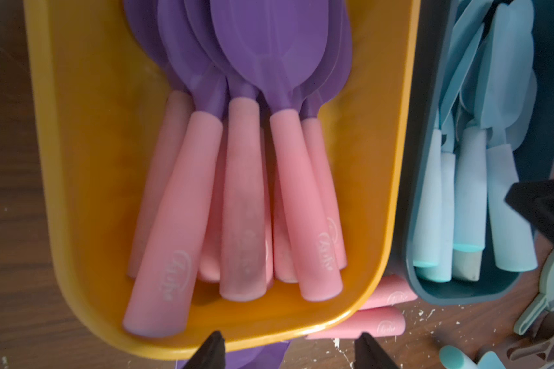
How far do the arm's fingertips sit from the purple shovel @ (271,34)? 140 mm
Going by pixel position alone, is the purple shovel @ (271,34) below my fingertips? no
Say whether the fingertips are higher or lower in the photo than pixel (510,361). higher
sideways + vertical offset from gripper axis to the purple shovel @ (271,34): left 9 mm; up 111 mm
